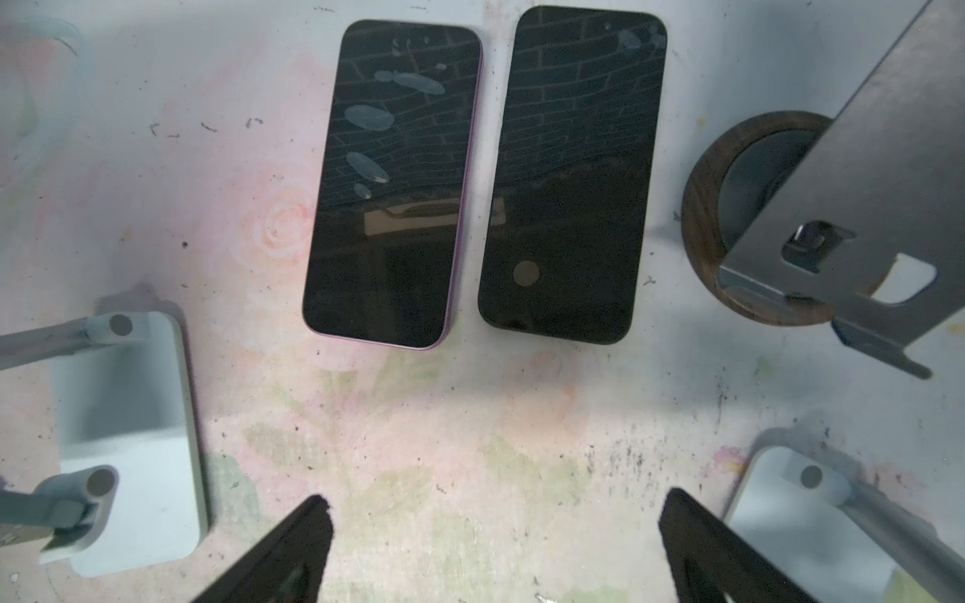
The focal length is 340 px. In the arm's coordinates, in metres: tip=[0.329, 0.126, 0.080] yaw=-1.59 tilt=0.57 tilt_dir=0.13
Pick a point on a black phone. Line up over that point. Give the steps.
Black phone: at (400, 120)
Where the gripper would land: (500, 443)
Offset right in the image ≈ -0.048 m
Offset up in the image ≈ 0.145 m
Image right, in the arm's axes = (cos(yaw), sin(yaw)) = (cos(-1.59), sin(-1.59)) = (-0.019, -1.000)
Image up, in the arm's axes = (-sin(yaw), cos(yaw)) = (1.000, -0.019)
Move = offset right × image right + offset up × image up = -0.048 × (-0.019, -1.000) + 0.145 × (1.000, -0.019) = (0.146, 0.045) m
Goal = tip + move = (0.329, 0.126) + (0.146, 0.045) = (0.475, 0.171) m
Length of the move = √(0.146² + 0.045²) = 0.153 m
Lined up before the move (within 0.02 m)? 0.153 ≥ 0.02, so no
